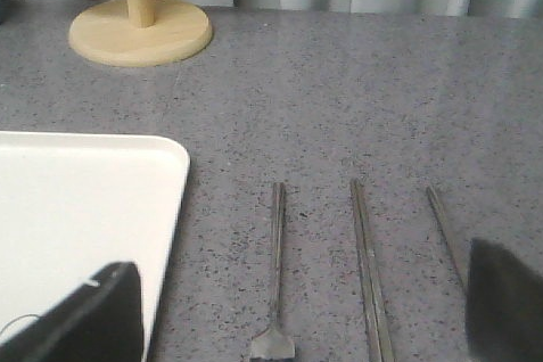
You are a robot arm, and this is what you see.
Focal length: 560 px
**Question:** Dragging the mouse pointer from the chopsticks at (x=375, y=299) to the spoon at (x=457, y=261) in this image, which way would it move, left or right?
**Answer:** right

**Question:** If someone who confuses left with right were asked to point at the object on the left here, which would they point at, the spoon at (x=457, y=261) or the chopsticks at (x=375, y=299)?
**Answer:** the spoon

